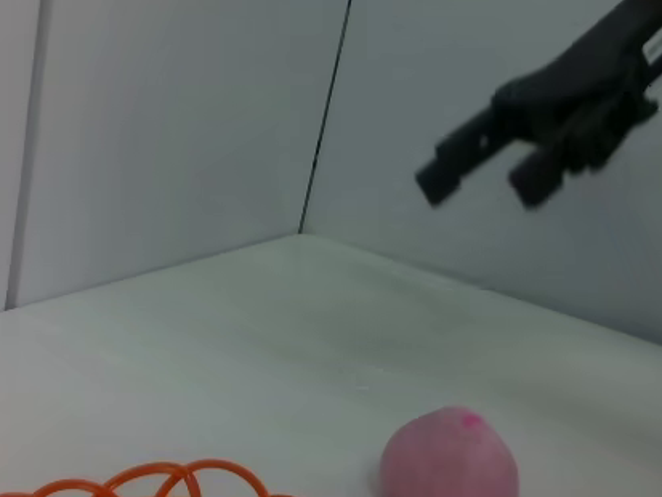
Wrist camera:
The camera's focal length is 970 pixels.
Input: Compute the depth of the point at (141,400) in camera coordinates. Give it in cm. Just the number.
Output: 51.9
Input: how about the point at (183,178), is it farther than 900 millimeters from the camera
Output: no
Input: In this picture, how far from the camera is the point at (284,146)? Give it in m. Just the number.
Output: 0.841
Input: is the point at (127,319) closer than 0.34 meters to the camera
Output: no
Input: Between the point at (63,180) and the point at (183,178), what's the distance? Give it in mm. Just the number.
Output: 132
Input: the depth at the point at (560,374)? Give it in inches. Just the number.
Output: 27.5
